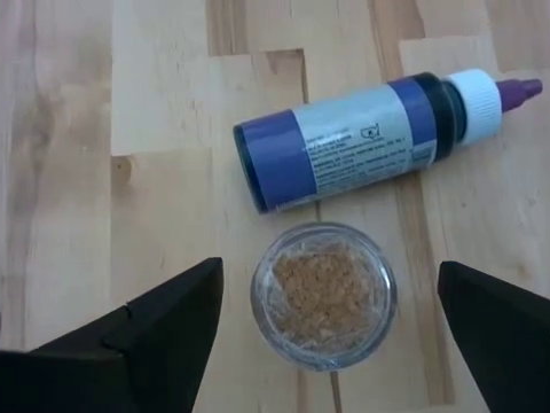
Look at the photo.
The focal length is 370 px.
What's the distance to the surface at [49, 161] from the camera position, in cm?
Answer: 16.6 centimetres.
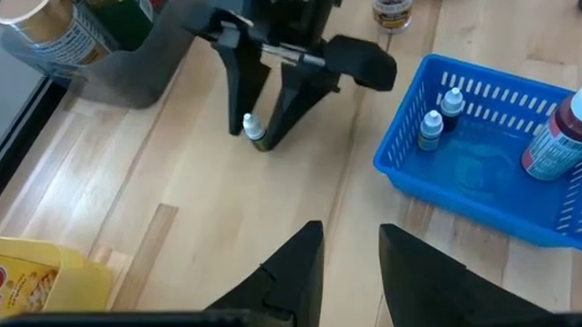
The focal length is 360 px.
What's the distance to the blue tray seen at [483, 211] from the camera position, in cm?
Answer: 23.0 centimetres.
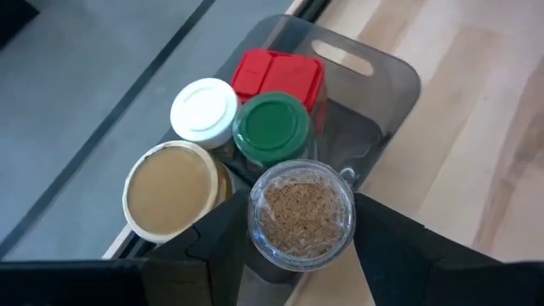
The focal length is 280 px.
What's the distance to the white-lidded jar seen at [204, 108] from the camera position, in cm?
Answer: 17.1 centimetres.
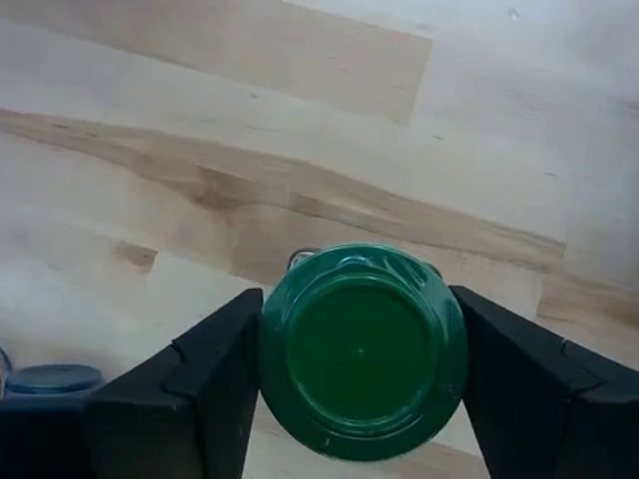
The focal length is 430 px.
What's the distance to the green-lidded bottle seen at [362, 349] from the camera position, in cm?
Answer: 8.9 centimetres.
